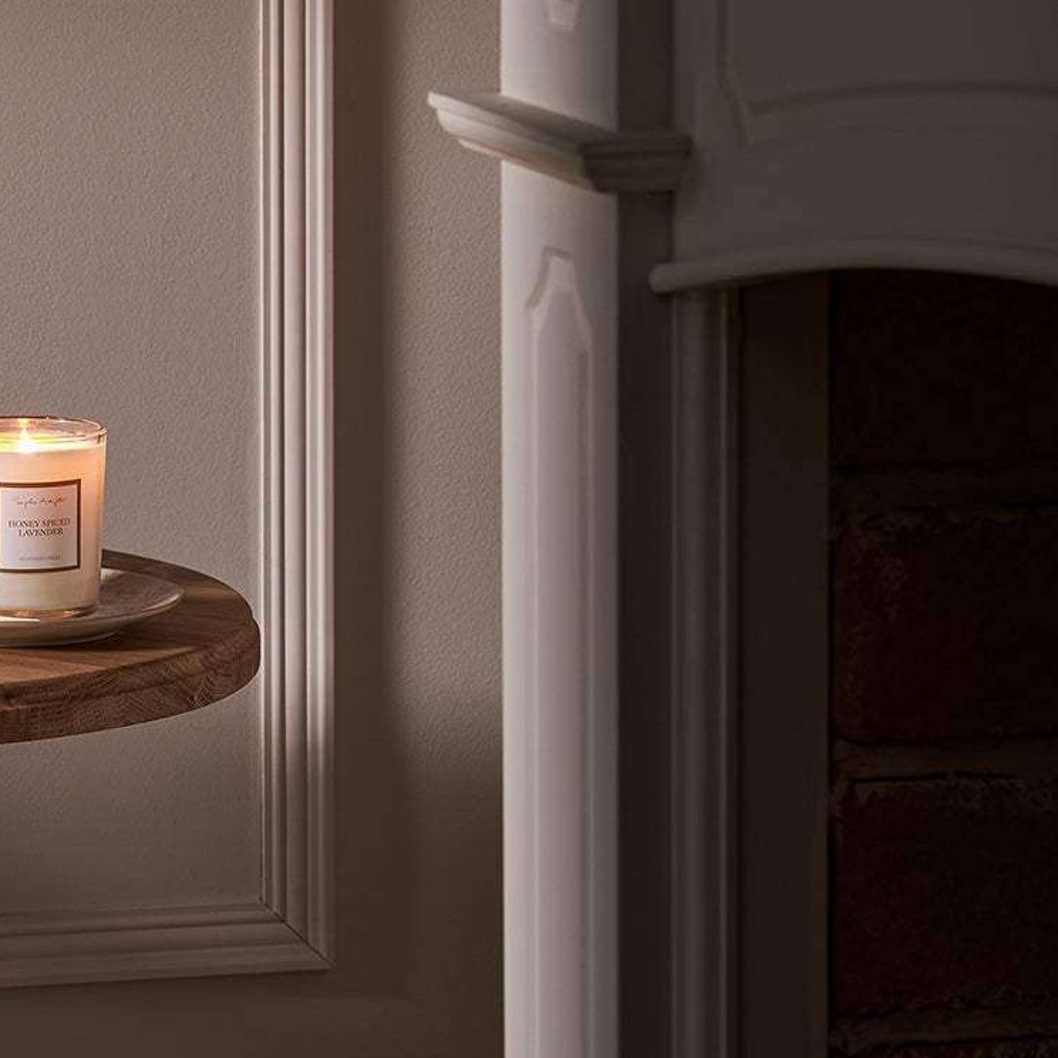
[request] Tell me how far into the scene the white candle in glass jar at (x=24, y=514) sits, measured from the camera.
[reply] The distance between the lens and the white candle in glass jar at (x=24, y=514) is 1.98 meters.
